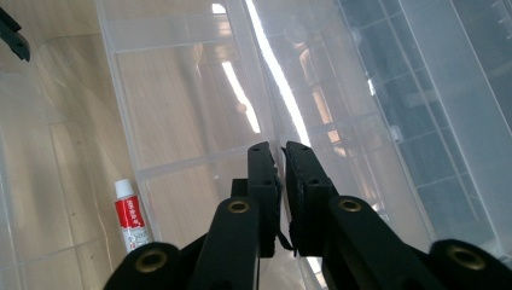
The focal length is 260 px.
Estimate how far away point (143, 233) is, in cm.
24.0
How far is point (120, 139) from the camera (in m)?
0.270
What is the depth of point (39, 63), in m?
0.265
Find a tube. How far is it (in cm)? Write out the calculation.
Pixel: (132, 214)
Opposite edges: (119, 217), (140, 212)
Size in the image = sqrt((140 - 119)**2 + (217 - 212)**2) = 22 px
Real size ~ 1.9 cm
Depth = focal length * real size / size in the image = 260 * 1.9 / 22 = 22.5 cm
